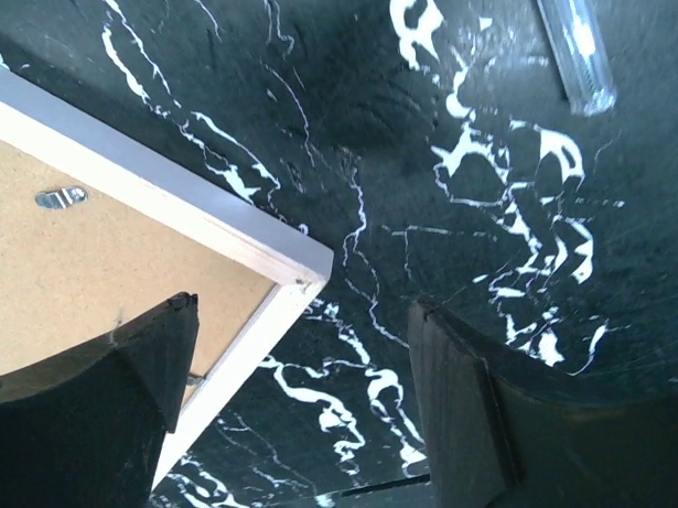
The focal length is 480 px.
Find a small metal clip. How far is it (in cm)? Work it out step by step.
Location: (56, 200)
Edge pixels: (36, 203), (86, 193)
Apparent size = sqrt((86 - 36)^2 + (203 - 193)^2) = 51 px
Actual size ≈ 2.2 cm
Depth = focal length * actual size / apparent size = 480 * 2.2 / 51 = 20.7 cm
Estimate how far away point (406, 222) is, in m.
0.204
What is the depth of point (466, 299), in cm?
22.6
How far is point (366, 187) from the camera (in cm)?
19.5
